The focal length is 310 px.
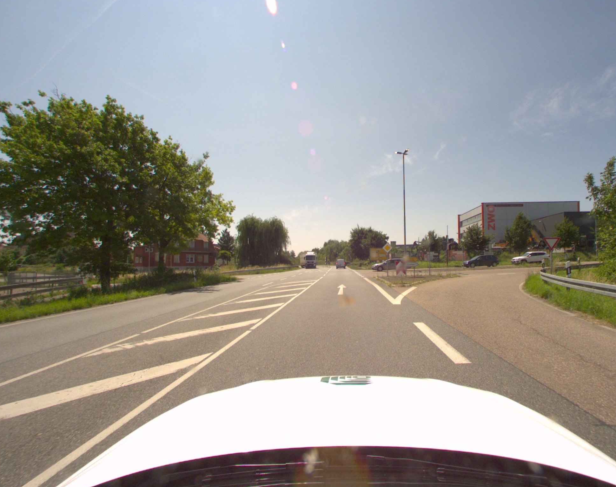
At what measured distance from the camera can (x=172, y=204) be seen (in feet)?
69.0

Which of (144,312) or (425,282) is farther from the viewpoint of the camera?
(425,282)

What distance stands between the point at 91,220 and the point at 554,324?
2200cm

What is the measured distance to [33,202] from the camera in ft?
70.8

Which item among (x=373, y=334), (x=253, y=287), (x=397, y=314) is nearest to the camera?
(x=373, y=334)

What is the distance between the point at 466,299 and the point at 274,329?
742 cm

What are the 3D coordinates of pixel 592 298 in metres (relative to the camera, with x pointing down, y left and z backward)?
(1.40, -7.32, -7.12)

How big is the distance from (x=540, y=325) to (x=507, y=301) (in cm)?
387

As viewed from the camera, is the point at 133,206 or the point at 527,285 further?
the point at 133,206

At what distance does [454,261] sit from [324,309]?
4485 cm

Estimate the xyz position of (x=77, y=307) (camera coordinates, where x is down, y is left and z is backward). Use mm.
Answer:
(2284, 8189, -11943)

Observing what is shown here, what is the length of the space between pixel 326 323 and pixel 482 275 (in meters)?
20.5

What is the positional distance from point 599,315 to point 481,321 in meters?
2.83

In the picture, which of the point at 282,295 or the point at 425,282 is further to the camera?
the point at 425,282

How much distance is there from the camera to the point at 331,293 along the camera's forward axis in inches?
565

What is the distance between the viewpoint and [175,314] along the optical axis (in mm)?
10269

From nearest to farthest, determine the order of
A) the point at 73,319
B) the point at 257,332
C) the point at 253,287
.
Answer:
1. the point at 257,332
2. the point at 73,319
3. the point at 253,287

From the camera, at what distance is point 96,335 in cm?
754

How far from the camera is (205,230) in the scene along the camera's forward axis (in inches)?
967

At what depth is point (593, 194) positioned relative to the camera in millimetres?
19161

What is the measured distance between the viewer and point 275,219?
263 feet

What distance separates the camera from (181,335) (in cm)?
699

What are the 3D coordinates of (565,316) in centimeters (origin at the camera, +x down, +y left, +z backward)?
(183, -661, -714)
